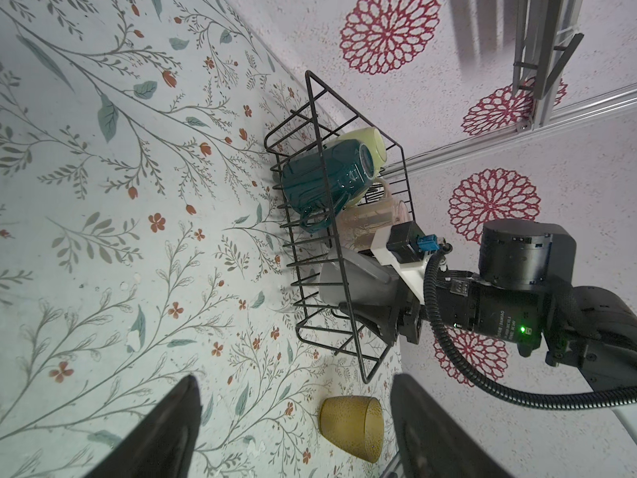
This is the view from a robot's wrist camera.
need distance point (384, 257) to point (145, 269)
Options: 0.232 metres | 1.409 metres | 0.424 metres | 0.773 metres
0.232 metres
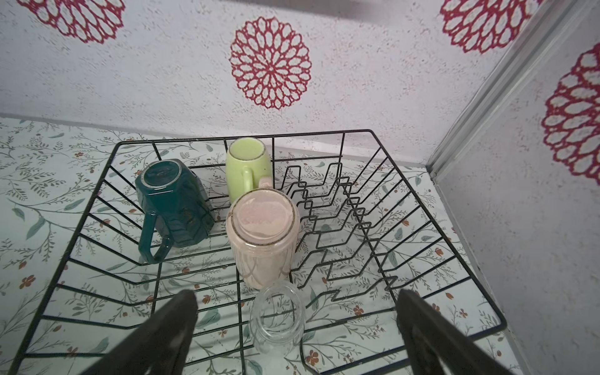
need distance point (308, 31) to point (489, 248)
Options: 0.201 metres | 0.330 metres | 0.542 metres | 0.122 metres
0.542 metres
